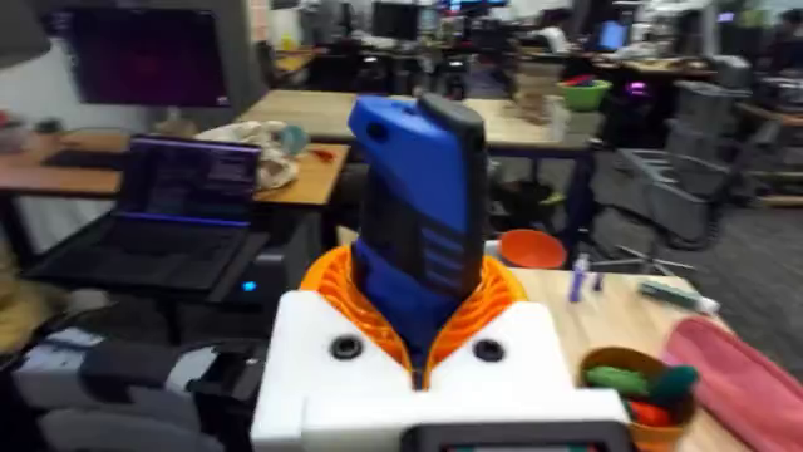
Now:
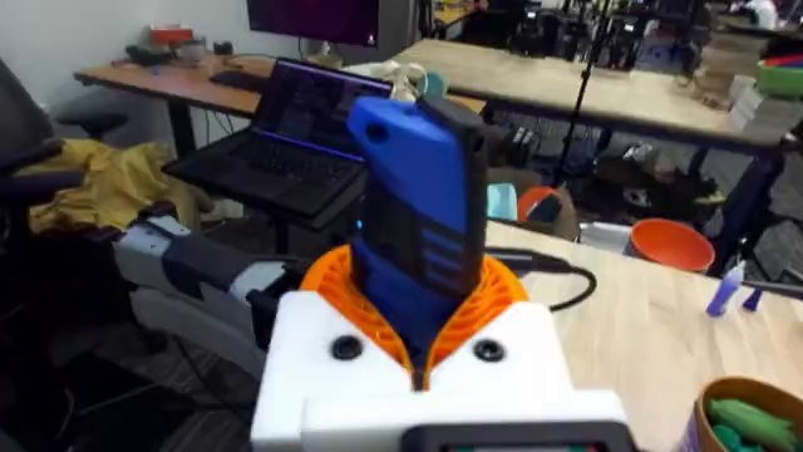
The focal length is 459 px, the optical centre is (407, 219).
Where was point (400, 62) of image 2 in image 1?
[259, 120]
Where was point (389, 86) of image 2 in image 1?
[258, 148]
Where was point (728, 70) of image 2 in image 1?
[539, 92]
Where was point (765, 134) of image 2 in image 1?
[577, 141]
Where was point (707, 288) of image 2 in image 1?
[564, 279]
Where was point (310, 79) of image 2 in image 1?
[172, 153]
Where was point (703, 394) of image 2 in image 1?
[581, 365]
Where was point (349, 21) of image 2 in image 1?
[194, 84]
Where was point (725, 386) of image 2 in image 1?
[598, 355]
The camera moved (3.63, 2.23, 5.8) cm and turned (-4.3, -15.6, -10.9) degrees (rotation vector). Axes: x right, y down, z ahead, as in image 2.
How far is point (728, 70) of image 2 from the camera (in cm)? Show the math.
Match in image 1: (539, 92)
Lens distortion: small
Without the rotation = (539, 92) rotated by (4.3, 15.6, 10.9) degrees = (725, 79)
Parallax in y = 79 - 70 = 9 px, too small to triangulate
Depth: about 208.6 cm
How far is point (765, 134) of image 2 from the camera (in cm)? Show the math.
Match in image 1: (577, 141)
Lens distortion: small
Without the rotation = (577, 141) rotated by (4.3, 15.6, 10.9) degrees = (761, 142)
Parallax in y = 142 - 134 = 8 px, too small to triangulate
Depth: about 175.3 cm
